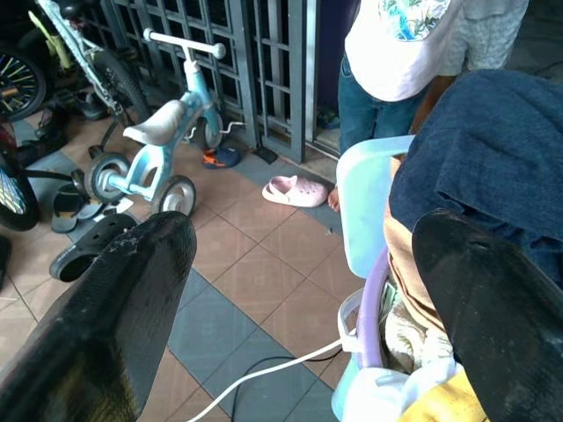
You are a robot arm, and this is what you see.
Tell me: point column 268, row 150 or point column 52, row 308, which is nearer the camera? point column 52, row 308
quick q: point column 277, row 149 farther from cam than point column 153, row 39? True or false? true
Along the viewing direction, how far away is point column 385, row 127, in centimetres? Number only. 99.6
Give an estimate of the distance between point column 277, row 149 and point column 153, row 39. Measure in centimetres. Number only. 54.9
